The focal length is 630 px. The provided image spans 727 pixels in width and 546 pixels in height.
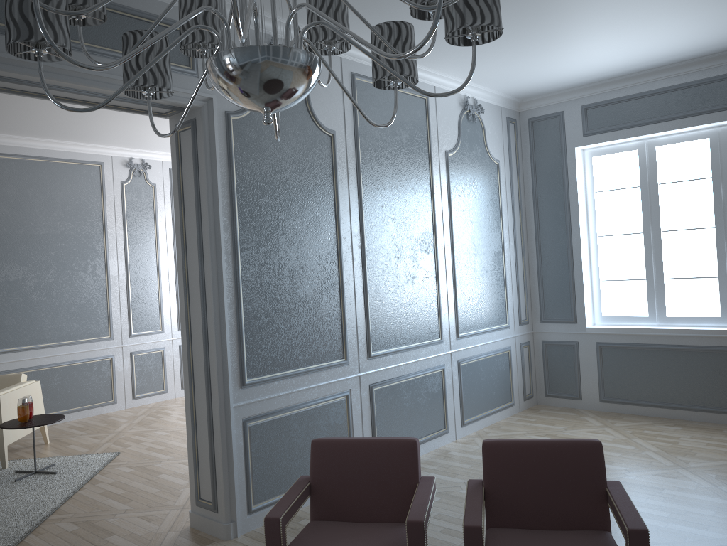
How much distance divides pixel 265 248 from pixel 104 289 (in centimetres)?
375

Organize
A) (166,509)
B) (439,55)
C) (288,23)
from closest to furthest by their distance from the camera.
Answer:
(288,23) < (166,509) < (439,55)

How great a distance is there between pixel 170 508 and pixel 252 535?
71cm

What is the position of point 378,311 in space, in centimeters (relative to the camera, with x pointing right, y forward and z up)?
(10, 412, -32)

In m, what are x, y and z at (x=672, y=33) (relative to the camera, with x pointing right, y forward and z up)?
(2.04, 4.14, 1.50)

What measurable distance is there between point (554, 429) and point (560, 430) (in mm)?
46

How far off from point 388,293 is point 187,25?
279cm

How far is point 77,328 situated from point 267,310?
12.1 ft

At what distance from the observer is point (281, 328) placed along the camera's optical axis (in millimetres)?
3489

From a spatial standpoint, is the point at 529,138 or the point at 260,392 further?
the point at 529,138

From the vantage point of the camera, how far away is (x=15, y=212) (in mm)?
5889

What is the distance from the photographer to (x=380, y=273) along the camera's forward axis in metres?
4.15

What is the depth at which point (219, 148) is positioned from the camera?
3.24 meters

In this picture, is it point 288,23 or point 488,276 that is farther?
point 488,276

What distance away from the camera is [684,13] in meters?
3.81

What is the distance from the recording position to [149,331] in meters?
6.84

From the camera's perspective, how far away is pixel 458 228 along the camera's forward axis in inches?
192

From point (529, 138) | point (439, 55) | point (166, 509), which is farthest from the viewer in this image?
point (529, 138)

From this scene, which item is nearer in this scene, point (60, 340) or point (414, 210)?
point (414, 210)

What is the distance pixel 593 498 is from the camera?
2314mm

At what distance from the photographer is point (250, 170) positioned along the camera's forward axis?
3.39 m

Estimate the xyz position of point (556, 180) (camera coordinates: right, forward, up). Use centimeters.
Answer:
(170, 552, 72)

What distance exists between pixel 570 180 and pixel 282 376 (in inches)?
129
